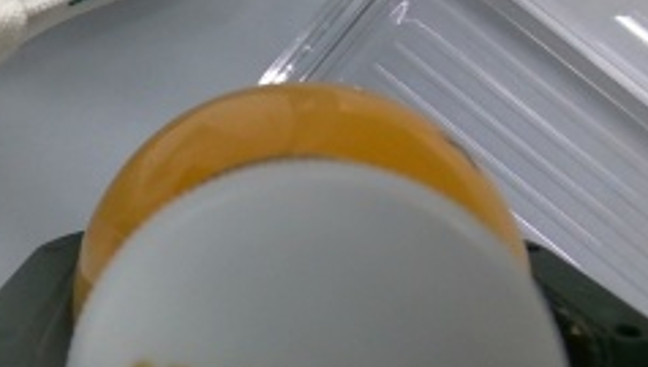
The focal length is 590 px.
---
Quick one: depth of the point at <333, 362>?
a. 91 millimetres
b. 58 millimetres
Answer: b.
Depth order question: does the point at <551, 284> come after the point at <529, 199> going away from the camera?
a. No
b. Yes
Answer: a.
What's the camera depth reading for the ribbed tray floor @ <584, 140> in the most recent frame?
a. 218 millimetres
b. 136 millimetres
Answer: a.
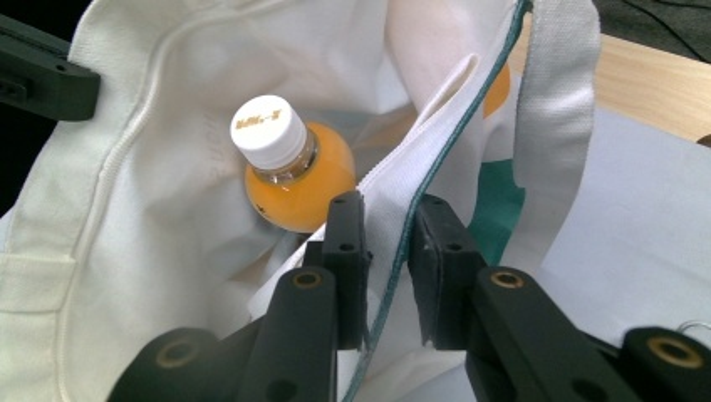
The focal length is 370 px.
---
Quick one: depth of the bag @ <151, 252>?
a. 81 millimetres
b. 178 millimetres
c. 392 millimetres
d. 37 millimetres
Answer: b.
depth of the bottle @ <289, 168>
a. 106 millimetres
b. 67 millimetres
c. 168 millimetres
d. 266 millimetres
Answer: c.
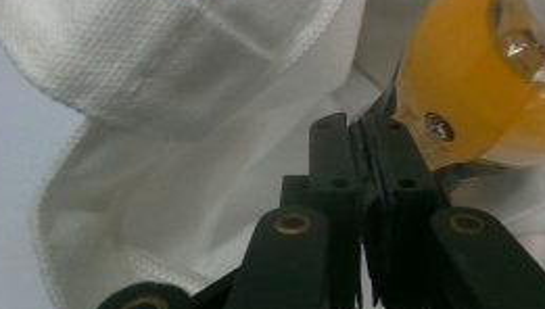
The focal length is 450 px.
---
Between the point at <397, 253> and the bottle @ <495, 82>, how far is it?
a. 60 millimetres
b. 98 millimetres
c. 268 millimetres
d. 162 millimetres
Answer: a.
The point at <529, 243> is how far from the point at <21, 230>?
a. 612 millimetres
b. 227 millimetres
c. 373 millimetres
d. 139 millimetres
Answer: b.
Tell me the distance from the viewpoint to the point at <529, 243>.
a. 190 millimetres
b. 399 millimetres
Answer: a.
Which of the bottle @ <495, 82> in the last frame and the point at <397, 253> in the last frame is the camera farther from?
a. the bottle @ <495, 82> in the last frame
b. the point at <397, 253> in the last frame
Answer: a.
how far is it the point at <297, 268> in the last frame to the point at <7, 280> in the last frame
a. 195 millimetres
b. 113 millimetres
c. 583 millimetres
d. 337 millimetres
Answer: a.
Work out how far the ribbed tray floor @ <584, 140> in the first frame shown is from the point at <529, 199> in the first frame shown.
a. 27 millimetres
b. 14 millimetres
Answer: a.
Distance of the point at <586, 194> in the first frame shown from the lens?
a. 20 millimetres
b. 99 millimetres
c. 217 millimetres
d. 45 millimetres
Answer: c.
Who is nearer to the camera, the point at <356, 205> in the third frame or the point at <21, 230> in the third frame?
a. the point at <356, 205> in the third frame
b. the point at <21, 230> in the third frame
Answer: a.
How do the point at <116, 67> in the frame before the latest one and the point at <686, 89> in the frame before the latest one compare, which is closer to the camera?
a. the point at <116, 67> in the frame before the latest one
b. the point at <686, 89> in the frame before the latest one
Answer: a.
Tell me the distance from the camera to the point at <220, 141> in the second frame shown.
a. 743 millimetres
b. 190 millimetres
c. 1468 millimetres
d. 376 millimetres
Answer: b.
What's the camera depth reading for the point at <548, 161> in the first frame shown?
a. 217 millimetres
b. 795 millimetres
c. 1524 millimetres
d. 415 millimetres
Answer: a.
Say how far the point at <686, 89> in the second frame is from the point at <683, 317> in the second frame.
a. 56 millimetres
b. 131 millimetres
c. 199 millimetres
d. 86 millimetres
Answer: c.
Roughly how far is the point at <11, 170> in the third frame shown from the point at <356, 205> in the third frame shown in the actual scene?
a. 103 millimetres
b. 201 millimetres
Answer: b.
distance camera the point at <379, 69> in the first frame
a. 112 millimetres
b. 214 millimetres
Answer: b.
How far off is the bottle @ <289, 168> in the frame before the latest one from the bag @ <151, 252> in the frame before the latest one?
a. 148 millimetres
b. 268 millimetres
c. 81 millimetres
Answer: c.
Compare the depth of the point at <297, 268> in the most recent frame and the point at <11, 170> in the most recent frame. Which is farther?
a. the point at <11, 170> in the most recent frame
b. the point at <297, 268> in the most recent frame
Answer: a.
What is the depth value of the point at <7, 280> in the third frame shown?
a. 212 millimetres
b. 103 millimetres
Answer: a.
